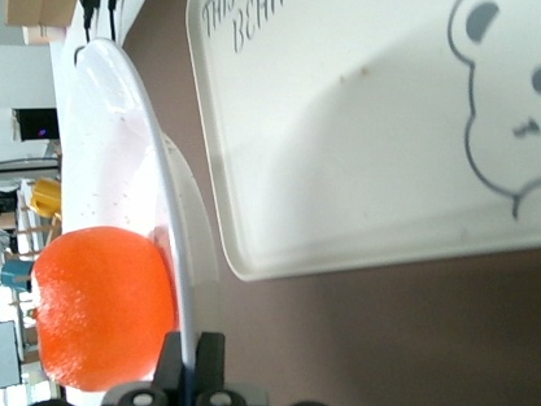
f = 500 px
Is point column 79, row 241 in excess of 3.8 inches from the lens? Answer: yes
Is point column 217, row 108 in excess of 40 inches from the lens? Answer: no
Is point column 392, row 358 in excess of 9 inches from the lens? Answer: yes
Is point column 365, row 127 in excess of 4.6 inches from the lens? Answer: yes
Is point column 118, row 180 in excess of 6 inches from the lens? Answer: yes
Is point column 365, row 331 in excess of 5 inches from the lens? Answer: yes
